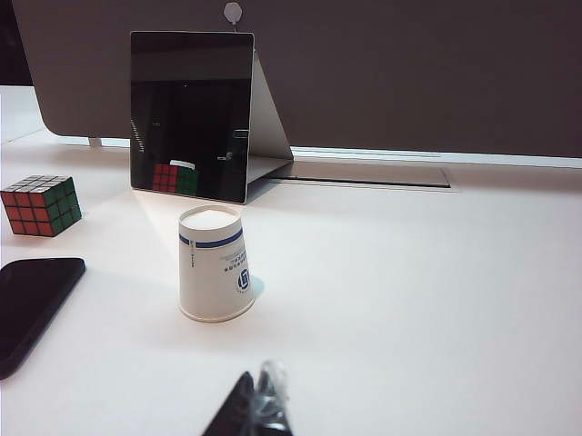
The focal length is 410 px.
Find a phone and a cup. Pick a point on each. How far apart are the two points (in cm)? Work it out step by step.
Phone: pixel (35, 285), depth ~ 39.5 cm
Cup: pixel (215, 277), depth ~ 35.1 cm
Gap in the image plane ~ 18.0 cm
Depth gap = 39.5 - 35.1 = 4.4 cm
Total distance = sqrt(gap in the image plane**2 + depth gap**2) = sqrt(18.0**2 + 4.4**2) = 18.5 cm
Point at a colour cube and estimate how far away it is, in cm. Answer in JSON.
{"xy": [41, 203], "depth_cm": 48.5}
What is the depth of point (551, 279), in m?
0.426
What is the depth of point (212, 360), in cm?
32.5
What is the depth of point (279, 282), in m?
0.417
